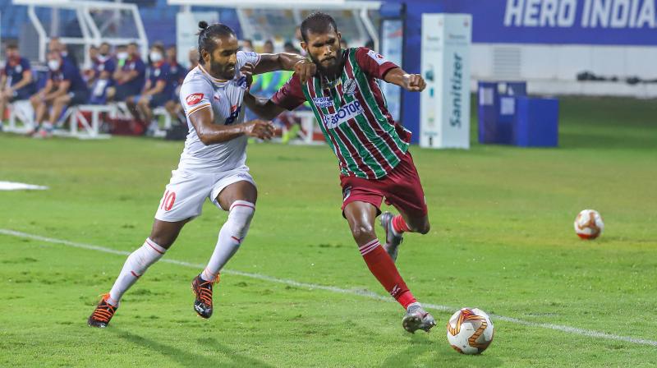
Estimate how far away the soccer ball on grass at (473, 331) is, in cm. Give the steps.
Edge pixels: (446, 331), (494, 331)
Actual size ≈ 26.8 cm
Size in pixels = 494 - 446 = 48 px
Focal length ≈ 1280 px
Depth = focal length * actual size / size in pixels = 1280 * 26.8 / 48 = 714.7 cm
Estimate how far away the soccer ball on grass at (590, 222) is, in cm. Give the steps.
Edge pixels: (588, 209), (588, 240)
Actual size ≈ 29.9 cm
Size in pixels = 240 - 209 = 31 px
Depth = focal length * actual size / size in pixels = 1280 * 29.9 / 31 = 1234.6 cm
